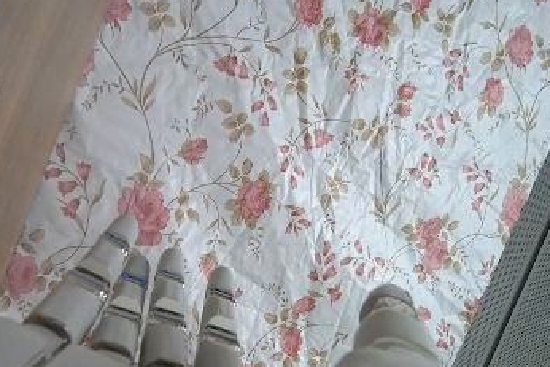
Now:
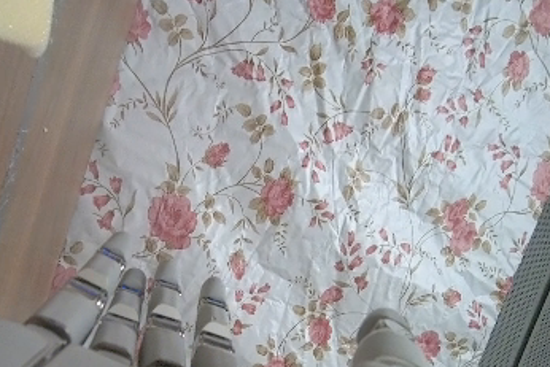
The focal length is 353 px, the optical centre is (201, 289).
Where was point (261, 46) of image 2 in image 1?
[246, 43]
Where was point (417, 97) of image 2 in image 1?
[397, 112]
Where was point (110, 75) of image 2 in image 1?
[84, 53]
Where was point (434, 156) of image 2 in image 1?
[411, 172]
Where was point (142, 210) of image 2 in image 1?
[111, 201]
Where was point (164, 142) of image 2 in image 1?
[139, 131]
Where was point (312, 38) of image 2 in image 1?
[297, 41]
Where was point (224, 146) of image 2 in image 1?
[202, 142]
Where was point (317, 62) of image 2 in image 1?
[301, 66]
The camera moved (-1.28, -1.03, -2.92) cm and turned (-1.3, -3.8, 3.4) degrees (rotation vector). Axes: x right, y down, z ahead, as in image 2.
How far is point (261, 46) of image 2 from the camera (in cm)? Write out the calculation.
In image 1: (246, 43)
Lens distortion: small, but non-square pixels can throw off triangulation
Estimated depth ~ 55.3 cm
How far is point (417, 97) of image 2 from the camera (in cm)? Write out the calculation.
In image 1: (397, 112)
Lens distortion: small, but non-square pixels can throw off triangulation
Estimated depth ~ 60.9 cm
